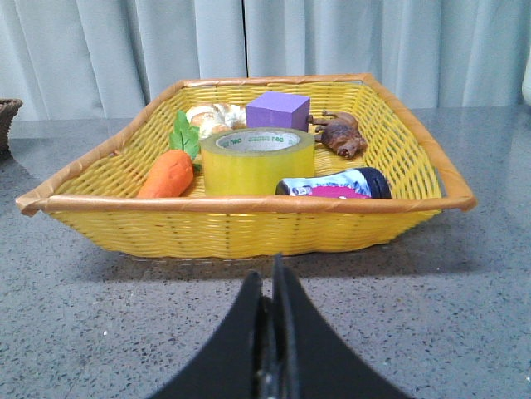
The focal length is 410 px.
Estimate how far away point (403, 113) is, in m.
0.41
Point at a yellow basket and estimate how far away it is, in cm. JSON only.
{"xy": [250, 223], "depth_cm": 26.3}
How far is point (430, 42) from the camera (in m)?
0.67
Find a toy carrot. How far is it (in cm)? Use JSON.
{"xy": [170, 170], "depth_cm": 38.7}
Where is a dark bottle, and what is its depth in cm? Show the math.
Position in the image: (336, 184)
Endpoints: (278, 182), (387, 182)
Size in the image = 387 − 278 = 109 px
True size ≈ 8.1 cm
Distance from the camera = focal length × true size / size in the image = 410 × 8.1 / 109 = 30.5 cm
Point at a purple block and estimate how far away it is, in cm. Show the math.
Position in the image: (278, 110)
Endpoints: (245, 108), (308, 112)
Size in the image = √((308 − 245)² + (112 − 108)²) = 63 px
True size ≈ 7.8 cm
Distance from the camera = focal length × true size / size in the image = 410 × 7.8 / 63 = 50.8 cm
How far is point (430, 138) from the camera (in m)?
0.34
